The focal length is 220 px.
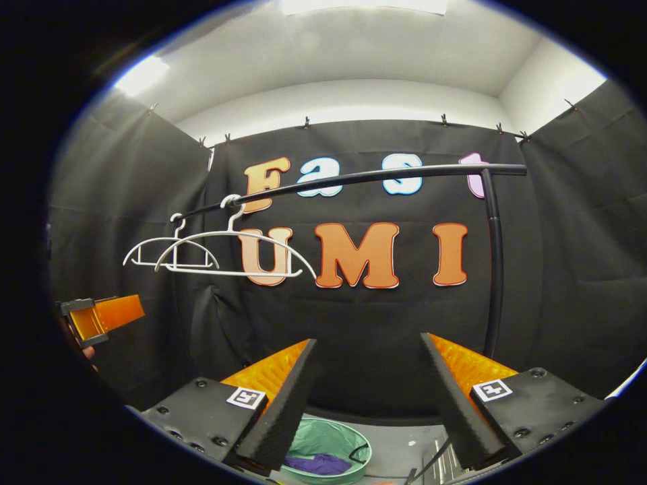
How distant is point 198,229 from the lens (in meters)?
1.215

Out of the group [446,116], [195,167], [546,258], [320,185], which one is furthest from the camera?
[195,167]

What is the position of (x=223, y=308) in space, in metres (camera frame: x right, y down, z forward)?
(-0.642, 0.454, 1.191)

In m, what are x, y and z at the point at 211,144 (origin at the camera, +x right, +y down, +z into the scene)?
(-1.023, -0.957, 1.530)

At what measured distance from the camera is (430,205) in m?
0.879

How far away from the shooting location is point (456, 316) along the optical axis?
77.1 centimetres

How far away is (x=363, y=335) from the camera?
87.2cm

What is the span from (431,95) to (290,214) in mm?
1718

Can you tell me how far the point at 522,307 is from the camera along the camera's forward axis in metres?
0.674

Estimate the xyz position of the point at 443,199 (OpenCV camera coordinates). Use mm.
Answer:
(546, -235, 866)

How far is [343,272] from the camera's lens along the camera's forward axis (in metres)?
0.949

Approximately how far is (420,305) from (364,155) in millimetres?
870

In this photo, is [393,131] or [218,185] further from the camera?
[218,185]

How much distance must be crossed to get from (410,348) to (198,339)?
1.165 meters

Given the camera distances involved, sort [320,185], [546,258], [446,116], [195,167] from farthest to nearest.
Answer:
[195,167] > [446,116] > [546,258] > [320,185]

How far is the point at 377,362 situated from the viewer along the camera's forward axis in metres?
0.823

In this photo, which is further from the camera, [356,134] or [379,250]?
[356,134]

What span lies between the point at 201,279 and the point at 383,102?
1.994 m

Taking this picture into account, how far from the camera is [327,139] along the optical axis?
3.568 feet

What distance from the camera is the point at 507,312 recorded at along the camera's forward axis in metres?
0.698

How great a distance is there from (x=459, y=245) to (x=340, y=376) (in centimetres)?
90.4

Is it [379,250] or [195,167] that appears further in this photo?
[195,167]

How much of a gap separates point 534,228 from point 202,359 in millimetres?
2028
